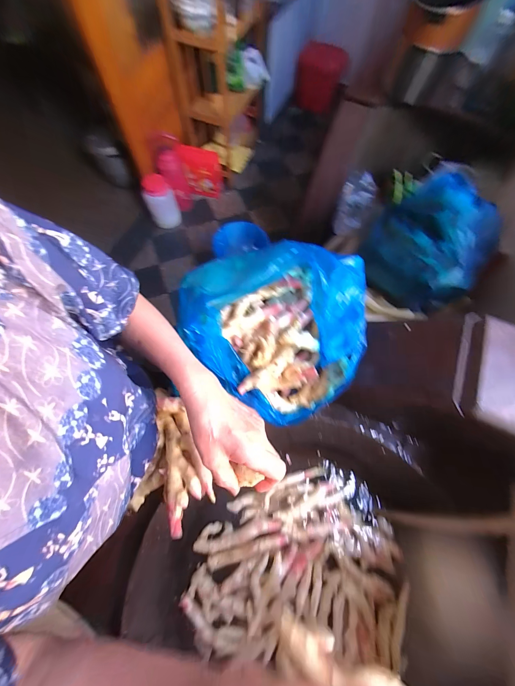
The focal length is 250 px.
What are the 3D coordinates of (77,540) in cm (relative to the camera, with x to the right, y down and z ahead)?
(-14.7, 16.1, 20.4)

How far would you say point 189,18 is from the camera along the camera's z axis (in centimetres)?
130.7

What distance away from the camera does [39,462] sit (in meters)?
0.19

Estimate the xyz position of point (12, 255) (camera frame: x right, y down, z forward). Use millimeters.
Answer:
(-189, -67, 192)

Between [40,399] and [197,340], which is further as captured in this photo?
[197,340]

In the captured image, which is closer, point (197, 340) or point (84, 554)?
point (84, 554)

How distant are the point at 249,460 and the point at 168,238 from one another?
178.2cm

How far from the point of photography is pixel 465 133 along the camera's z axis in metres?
1.04

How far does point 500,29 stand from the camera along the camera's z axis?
0.88 m

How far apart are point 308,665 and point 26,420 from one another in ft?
0.98

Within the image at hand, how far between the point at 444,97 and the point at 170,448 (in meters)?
1.62

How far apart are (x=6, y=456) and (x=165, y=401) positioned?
27.9cm

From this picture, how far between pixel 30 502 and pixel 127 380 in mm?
116

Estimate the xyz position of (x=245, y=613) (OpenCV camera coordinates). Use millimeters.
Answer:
(-23, 489, 457)

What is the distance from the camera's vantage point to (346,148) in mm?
1384

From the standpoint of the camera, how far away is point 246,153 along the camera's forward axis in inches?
79.38

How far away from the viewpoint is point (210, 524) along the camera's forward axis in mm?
509

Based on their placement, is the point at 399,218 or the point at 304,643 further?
the point at 399,218

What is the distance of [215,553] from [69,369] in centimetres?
48.5

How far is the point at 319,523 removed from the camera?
51.9 centimetres

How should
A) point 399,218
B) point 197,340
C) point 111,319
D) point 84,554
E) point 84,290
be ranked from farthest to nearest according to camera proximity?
point 399,218, point 197,340, point 111,319, point 84,290, point 84,554

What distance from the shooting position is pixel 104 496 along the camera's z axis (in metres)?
0.23

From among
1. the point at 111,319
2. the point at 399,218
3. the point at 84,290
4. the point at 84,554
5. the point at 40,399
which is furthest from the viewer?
the point at 399,218
